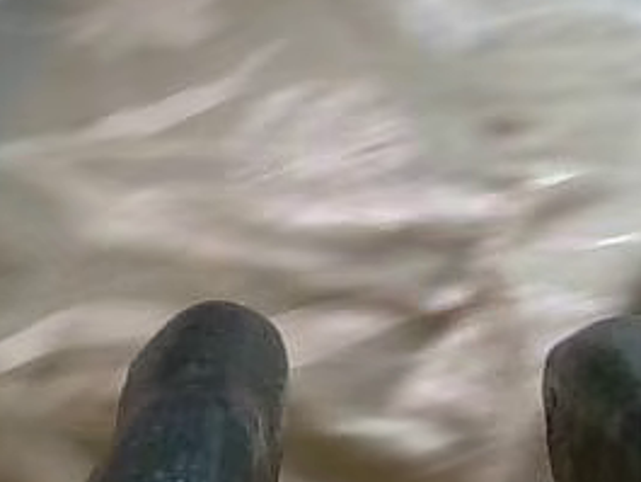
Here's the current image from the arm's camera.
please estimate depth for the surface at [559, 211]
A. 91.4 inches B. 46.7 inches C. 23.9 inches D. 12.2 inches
D.

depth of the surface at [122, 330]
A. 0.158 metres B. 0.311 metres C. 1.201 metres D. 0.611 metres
B.

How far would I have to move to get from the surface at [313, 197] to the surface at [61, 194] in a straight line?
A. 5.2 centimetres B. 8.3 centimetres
B.

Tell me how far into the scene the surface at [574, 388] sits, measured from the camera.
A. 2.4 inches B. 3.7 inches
B.

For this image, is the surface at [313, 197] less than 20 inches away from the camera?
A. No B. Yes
B.

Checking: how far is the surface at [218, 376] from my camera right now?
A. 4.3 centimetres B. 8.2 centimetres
B.

